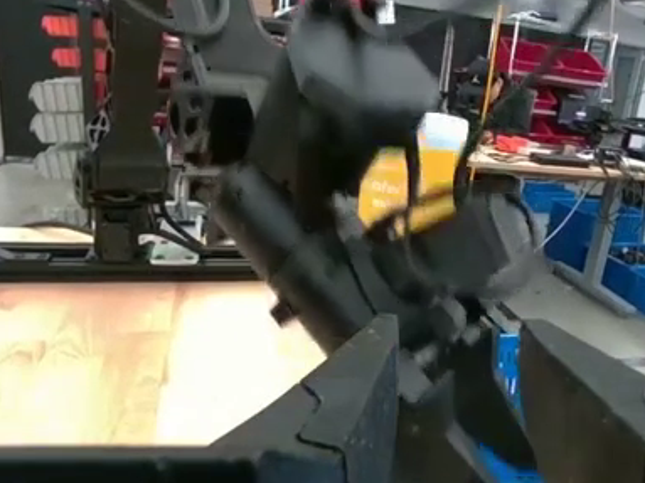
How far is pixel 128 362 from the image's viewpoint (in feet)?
1.57

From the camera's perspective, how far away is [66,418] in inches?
16.02

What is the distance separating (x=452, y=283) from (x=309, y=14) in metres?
0.13

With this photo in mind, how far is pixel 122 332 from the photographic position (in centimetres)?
52.5

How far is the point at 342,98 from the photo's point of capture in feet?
0.69

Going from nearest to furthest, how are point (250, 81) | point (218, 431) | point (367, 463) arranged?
point (367, 463), point (250, 81), point (218, 431)

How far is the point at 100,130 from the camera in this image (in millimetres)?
569

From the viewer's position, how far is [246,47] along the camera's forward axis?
323mm

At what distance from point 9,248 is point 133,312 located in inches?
7.21

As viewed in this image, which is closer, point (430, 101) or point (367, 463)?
point (367, 463)

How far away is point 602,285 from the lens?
9.228ft

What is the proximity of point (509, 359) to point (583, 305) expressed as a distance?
2596mm

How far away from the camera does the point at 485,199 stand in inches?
9.16

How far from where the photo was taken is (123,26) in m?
0.49

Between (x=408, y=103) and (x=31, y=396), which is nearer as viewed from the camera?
(x=408, y=103)

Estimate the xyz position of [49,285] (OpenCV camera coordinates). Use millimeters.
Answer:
(-281, 46, 614)

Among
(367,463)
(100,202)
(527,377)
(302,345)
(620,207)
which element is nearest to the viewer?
(367,463)

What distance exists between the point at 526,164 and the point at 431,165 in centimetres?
189.0

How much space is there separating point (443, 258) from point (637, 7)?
5.37 metres

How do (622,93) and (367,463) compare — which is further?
(622,93)

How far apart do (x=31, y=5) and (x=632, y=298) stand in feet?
12.84

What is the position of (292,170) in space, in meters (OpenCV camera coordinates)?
(-0.012, -0.030, 0.238)

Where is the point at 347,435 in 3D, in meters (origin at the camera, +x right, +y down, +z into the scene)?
(0.003, 0.021, 0.061)
